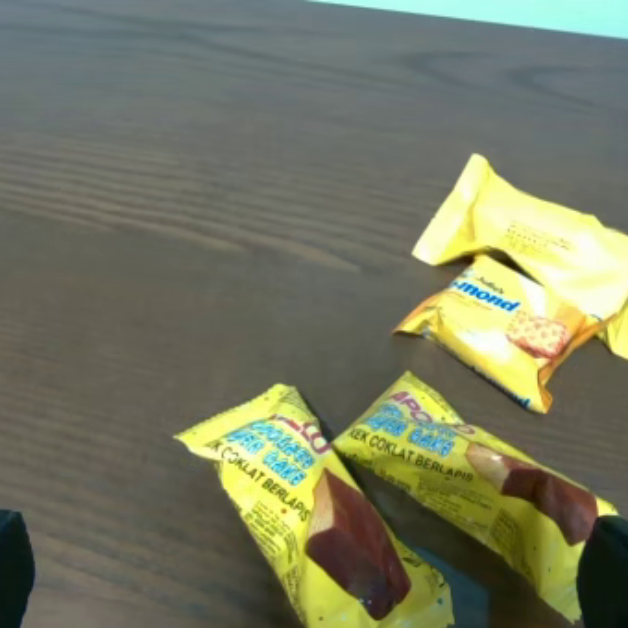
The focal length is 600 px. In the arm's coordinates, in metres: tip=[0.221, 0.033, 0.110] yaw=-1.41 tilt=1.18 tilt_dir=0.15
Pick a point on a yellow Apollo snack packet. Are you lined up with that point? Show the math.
Yellow Apollo snack packet: at (603, 266)
Going straight down, the gripper lands: below the picture
Error right in the picture ≈ 0.144 m
Error up in the picture ≈ 0.171 m
Picture right, in the arm's axes = (cos(yaw), sin(yaw)) = (cos(-1.41), sin(-1.41)) = (0.160, -0.987)
Picture up, in the arm's axes = (-sin(yaw), cos(yaw)) = (0.987, 0.160)
Move = error right × picture right + error up × picture up = 0.144 × (0.160, -0.987) + 0.171 × (0.987, 0.160) = (0.192, -0.115) m
Goal = tip + move = (0.221, 0.033) + (0.192, -0.115) = (0.413, -0.082) m
Length of the move = √(0.192² + (-0.115)²) = 0.224 m
Lined up (within 0.02 m)? 0.224 ≥ 0.02, so no
